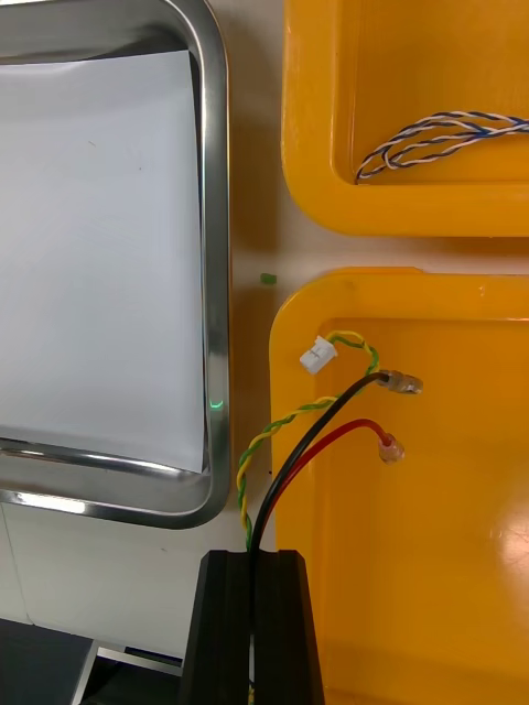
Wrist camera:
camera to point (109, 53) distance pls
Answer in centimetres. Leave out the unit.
19.5
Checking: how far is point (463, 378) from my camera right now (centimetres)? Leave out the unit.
21.0
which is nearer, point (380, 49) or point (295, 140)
point (295, 140)
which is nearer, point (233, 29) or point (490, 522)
point (233, 29)
